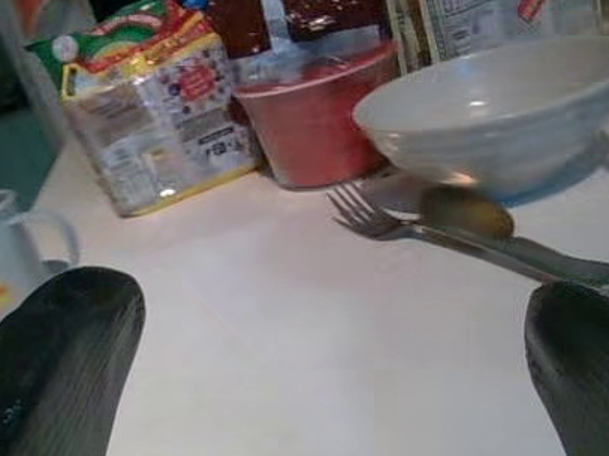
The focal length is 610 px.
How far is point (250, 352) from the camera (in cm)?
28.8
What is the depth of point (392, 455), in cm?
20.5
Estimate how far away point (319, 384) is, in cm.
25.1
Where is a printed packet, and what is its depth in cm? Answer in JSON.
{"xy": [147, 99], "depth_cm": 49.3}
